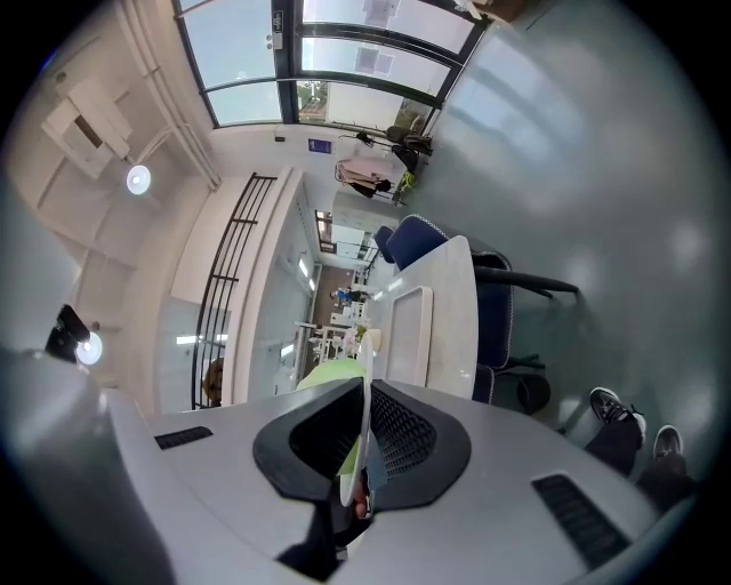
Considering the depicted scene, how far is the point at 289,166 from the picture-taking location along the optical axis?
3.126 metres

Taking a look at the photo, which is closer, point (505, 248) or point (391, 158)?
point (505, 248)

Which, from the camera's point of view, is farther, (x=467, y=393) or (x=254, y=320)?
(x=254, y=320)

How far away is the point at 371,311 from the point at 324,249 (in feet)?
14.063

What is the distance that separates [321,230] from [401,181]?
9.494ft

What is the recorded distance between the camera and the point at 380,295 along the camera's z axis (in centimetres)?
107.5

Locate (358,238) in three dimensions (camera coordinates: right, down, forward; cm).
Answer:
(-28.6, -175.8, 495.0)

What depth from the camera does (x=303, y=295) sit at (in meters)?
5.044

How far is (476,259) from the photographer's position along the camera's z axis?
0.463 metres

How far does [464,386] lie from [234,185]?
212.20 inches

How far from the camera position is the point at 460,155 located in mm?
1543

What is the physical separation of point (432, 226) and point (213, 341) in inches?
157.30

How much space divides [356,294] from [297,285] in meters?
1.790

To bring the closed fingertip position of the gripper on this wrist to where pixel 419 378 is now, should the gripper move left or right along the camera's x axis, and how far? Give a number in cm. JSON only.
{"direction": "right", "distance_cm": 14.4}

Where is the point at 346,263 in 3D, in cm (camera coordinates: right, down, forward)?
(-64.5, -104.9, 520.6)

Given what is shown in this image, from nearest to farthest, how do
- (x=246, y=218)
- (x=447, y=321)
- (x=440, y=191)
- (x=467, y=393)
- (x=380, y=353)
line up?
1. (x=467, y=393)
2. (x=447, y=321)
3. (x=380, y=353)
4. (x=440, y=191)
5. (x=246, y=218)

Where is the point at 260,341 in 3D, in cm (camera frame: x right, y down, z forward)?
(-205.6, 83.7, 297.7)

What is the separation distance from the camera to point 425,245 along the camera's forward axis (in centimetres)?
55.7

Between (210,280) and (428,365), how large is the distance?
13.371ft

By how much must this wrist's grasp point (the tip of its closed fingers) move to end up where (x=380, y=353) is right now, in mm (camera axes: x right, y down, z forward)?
(75, 236, 759)

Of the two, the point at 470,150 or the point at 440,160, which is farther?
the point at 440,160

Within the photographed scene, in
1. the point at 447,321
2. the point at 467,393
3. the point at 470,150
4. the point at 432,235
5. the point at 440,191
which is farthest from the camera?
the point at 440,191

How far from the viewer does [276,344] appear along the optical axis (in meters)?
4.170

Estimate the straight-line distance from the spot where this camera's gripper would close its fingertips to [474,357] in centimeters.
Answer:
28.4

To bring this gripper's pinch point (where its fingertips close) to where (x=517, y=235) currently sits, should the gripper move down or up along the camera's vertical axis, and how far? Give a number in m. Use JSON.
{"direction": "up", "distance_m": 0.452}

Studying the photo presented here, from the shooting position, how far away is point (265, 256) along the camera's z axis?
2.845 m

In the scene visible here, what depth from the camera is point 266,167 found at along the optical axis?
3.121 meters
